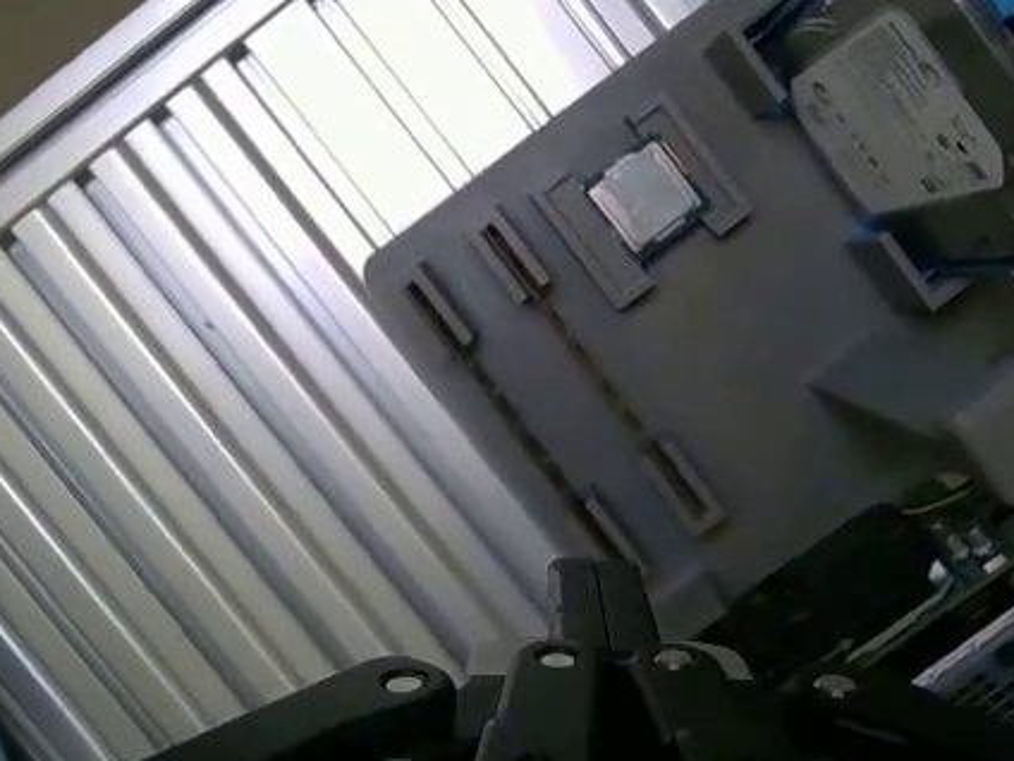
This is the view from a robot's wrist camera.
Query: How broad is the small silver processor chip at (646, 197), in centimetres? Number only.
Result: 3.4
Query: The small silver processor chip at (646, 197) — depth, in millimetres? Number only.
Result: 356
